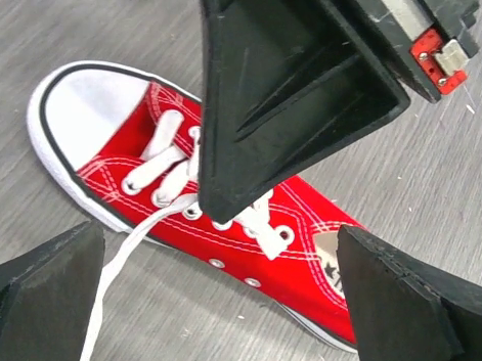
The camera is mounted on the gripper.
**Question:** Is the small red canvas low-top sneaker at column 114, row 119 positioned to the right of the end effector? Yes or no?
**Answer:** no

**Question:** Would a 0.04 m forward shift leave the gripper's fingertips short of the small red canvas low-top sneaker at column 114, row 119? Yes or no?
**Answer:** yes

